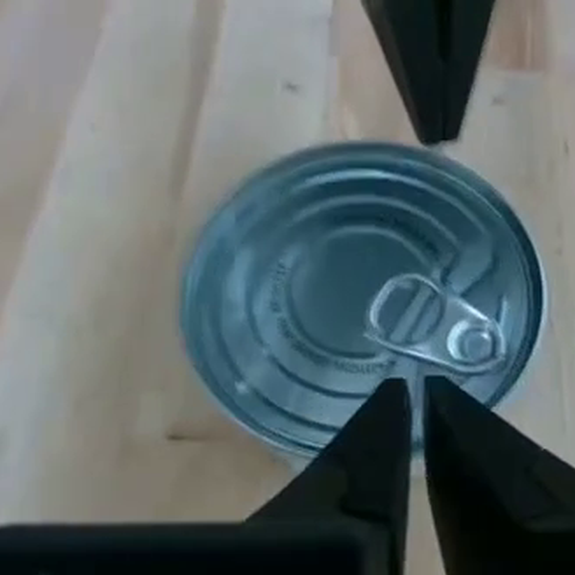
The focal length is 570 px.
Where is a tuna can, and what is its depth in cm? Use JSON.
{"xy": [365, 270], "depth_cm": 14.1}
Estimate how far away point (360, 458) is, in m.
0.072
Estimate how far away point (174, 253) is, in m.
0.177
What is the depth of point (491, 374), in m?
0.128
